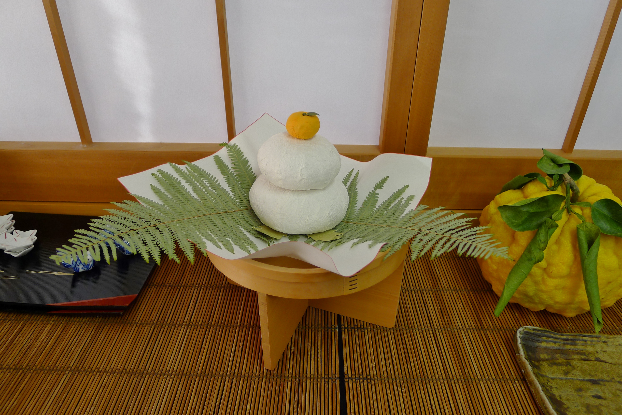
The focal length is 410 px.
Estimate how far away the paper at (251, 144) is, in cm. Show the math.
Edge pixels: (118, 178), (381, 247)
Actual size ≈ 28.0 cm
Size in the image = √((381 − 118)² + (247 − 178)²) = 272 px
Distance from the camera = focal length × actual size / size in the image = 410 × 28.0 / 272 = 42.2 cm
